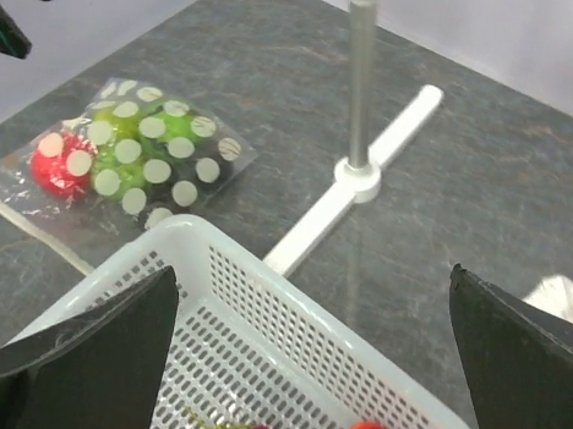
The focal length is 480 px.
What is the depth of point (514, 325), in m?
0.099
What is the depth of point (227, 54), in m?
0.760
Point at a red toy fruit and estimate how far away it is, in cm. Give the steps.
Position in the image: (60, 163)
Endpoints: (55, 196), (67, 133)
Size in the image = √((67 - 55)² + (196 - 133)²) = 64 px
Actual size ≈ 7.6 cm
Depth = focal length · actual size / size in the image = 480 · 7.6 / 64 = 57.0 cm
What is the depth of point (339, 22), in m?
0.792
